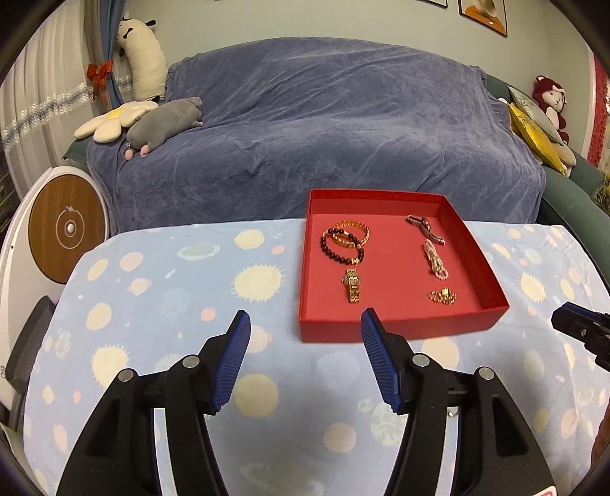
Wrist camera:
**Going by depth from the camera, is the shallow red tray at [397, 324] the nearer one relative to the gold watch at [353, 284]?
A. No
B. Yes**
B

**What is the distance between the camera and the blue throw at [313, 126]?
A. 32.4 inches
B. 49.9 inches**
A

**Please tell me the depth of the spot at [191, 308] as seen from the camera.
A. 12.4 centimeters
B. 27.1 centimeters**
B

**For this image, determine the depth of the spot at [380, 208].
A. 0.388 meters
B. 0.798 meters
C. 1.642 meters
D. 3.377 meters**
A

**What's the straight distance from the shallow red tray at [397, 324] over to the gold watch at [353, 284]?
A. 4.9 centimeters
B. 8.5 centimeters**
B

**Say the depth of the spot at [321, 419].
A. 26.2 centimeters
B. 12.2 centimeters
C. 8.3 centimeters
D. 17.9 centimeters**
D

